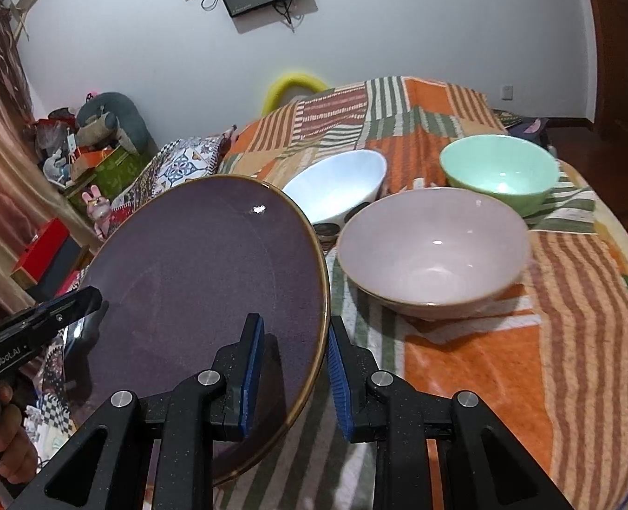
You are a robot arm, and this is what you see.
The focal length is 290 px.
Compute the depth of the pink bowl at (433, 252) in camera coordinates. (in inches)
It's roughly 9.9 in from the lens.

How far off is the mint bowl at (500, 174) from whoever took this picture (inches)?
I'd estimate 11.7 in.

If I drew a straight line from the mint bowl at (500, 174) to the white bowl at (335, 188), how long would it be (inches)?
8.8 in

Find the distance between the white bowl at (335, 188) and the camera. (in inches)
Close to 14.9 in.

